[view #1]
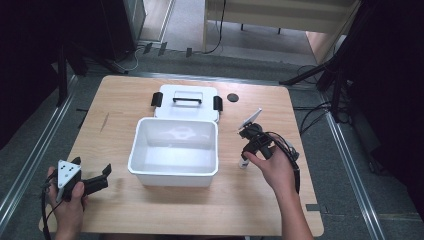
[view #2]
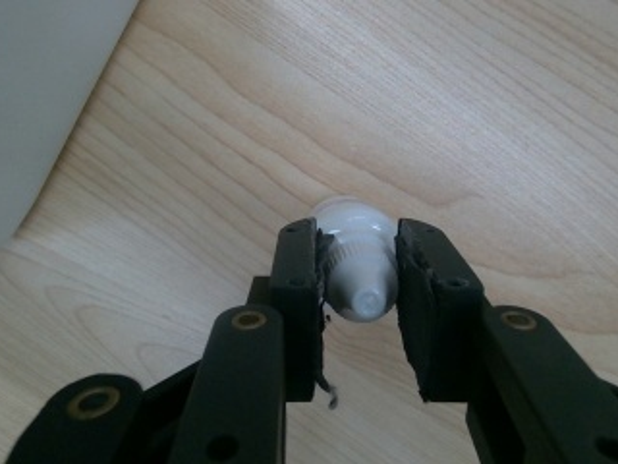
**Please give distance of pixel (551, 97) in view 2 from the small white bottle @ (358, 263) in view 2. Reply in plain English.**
The 3D distance between pixel (551, 97) in view 2 and the small white bottle @ (358, 263) in view 2 comes to 0.109 m.

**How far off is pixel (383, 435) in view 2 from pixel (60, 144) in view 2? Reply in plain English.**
Measured in 3D, the distance from pixel (60, 144) in view 2 to pixel (383, 435) in view 2 is 0.171 m.

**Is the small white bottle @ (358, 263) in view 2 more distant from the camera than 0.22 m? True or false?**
False.

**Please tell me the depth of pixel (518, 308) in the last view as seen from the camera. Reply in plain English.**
The camera sees pixel (518, 308) in the last view at a depth of 0.073 m.

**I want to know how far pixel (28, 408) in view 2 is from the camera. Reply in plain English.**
The camera depth at pixel (28, 408) in view 2 is 0.186 m.

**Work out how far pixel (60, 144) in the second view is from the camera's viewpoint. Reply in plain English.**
Along the camera's viewing axis, pixel (60, 144) in the second view is 0.157 m out.

